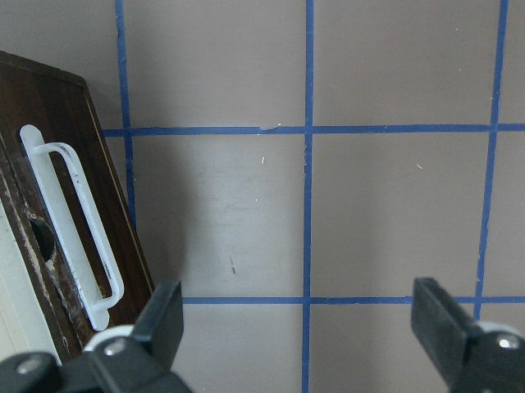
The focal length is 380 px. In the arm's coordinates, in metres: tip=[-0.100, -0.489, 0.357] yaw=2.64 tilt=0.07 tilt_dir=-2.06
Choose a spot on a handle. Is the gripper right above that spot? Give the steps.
Handle: pixel (97, 304)
Spot straight below the gripper: (284, 187)
Gap right in the image ≈ -0.182 m
Gap up in the image ≈ -0.091 m
Image right, in the arm's axes = (cos(yaw), sin(yaw)) = (cos(2.64), sin(2.64)) = (-0.877, 0.481)
Image up, in the arm's axes = (-sin(yaw), cos(yaw)) = (-0.481, -0.877)
Move = gap right × image right + gap up × image up = -0.182 × (-0.877, 0.481) + (-0.091) × (-0.481, -0.877) = (0.203, -0.008) m
Goal = tip + move = (-0.100, -0.489) + (0.203, -0.008) = (0.103, -0.497) m
Length of the move = √(0.203² + (-0.008)²) = 0.203 m
Lined up (within 0.02 m)? 0.203 ≥ 0.02, so no
